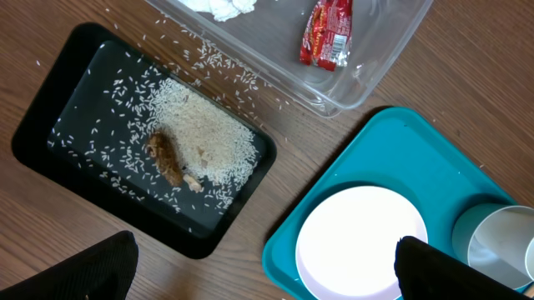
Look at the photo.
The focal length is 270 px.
What's the distance from the claw tips to the white plate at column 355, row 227 in millimeters? 328
What's the distance from the claw tips to the black tray at column 71, row 98 in millimeters? 365
What's the distance from the claw tips to the white cup in millimeters? 387
